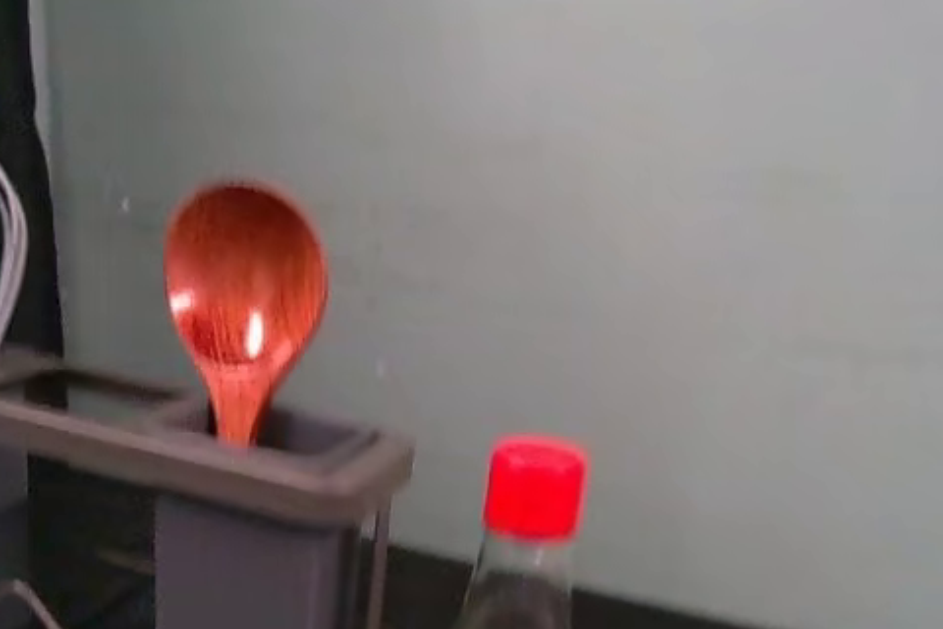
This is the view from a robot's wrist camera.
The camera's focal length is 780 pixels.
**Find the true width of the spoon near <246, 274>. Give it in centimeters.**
Best guess: 5.7 cm.

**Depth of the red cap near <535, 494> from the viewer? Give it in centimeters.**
Estimated at 22.2 cm.

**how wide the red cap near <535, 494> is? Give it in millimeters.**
Close to 27 mm.

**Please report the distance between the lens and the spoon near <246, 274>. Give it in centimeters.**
That's 27.5 cm.

